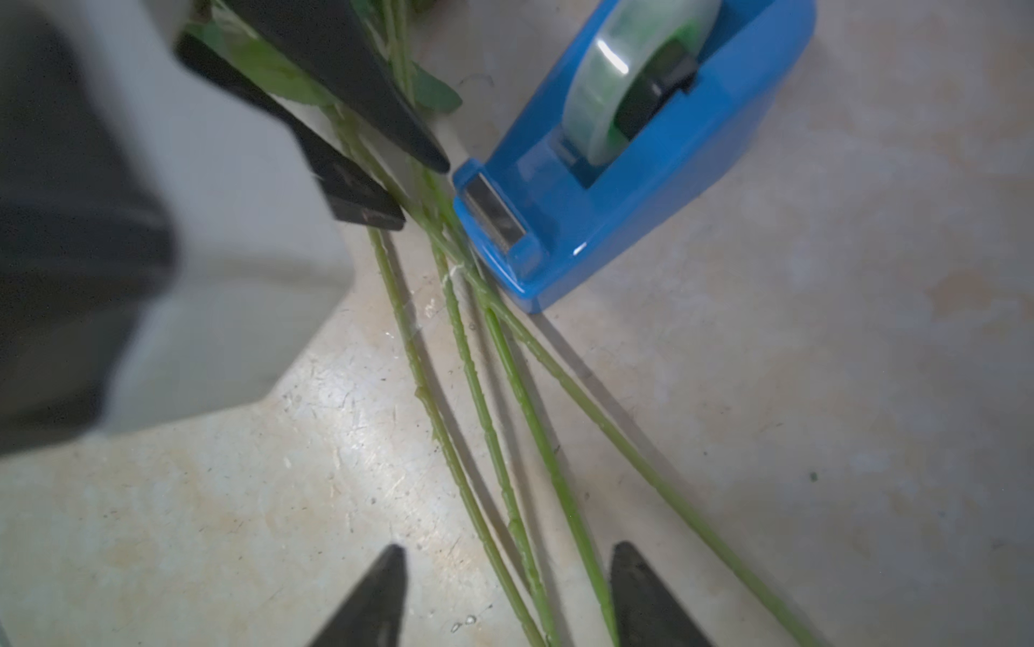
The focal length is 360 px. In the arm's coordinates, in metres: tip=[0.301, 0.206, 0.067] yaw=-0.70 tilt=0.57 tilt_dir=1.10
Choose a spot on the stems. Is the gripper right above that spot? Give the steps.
Stems: at (486, 427)
Where the gripper would land: (532, 480)
Offset right in the image ≈ -0.019 m
Offset up in the image ≈ 0.019 m
Image right, in the arm's axes = (cos(yaw), sin(yaw)) = (cos(-0.70), sin(-0.70)) = (0.765, -0.644)
Image up, in the arm's axes = (-sin(yaw), cos(yaw)) = (0.644, 0.765)
Move = offset right · image right + offset up · image up = -0.019 · (0.765, -0.644) + 0.019 · (0.644, 0.765) = (-0.002, 0.027) m
Goal = tip + move = (0.301, 0.206) + (-0.002, 0.027) = (0.299, 0.233) m
Distance to move = √((-0.002)² + 0.027²) = 0.027 m
Lined up (within 0.02 m)? 0.027 ≥ 0.02, so no
